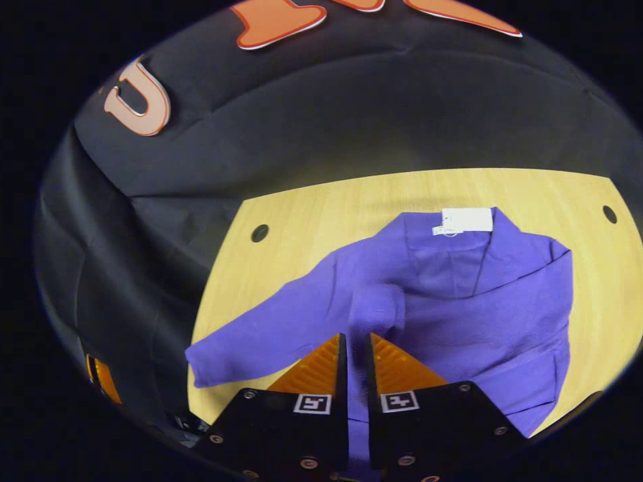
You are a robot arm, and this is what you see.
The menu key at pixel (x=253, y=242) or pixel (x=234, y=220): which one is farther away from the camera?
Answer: Not in view.
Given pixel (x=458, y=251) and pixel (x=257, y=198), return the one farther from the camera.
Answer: Pixel (x=257, y=198).
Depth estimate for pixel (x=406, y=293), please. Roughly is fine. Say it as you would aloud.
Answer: Two hundred eighty-one millimetres.
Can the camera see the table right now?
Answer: Yep.
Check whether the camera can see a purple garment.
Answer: Yep.
